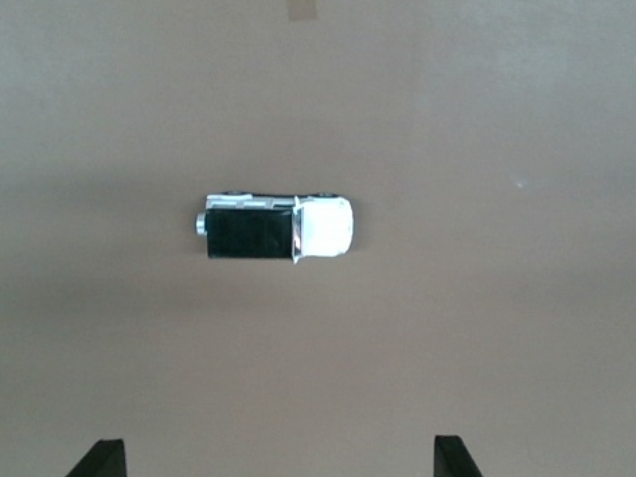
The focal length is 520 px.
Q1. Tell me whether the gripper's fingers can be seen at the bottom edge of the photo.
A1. Yes, two dark gripper fingertips are visible at the bottom edge.

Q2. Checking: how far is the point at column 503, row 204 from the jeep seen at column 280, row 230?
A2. The Euclidean distance from the point at column 503, row 204 to the jeep seen at column 280, row 230 measures 20.4 centimetres.

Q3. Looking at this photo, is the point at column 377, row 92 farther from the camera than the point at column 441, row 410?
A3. no

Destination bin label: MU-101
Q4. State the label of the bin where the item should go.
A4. The item should go in the bin labelled MU-101.

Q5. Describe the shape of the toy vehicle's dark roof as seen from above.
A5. Roughly rectangular

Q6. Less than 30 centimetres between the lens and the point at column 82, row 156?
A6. no

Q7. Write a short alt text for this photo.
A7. A toy vehicle seen from above on a plain brownish surface, with two dark gripper tips at the bottom edge.

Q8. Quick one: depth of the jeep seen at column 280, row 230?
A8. The jeep seen at column 280, row 230 is at a depth of 42.8 centimetres.

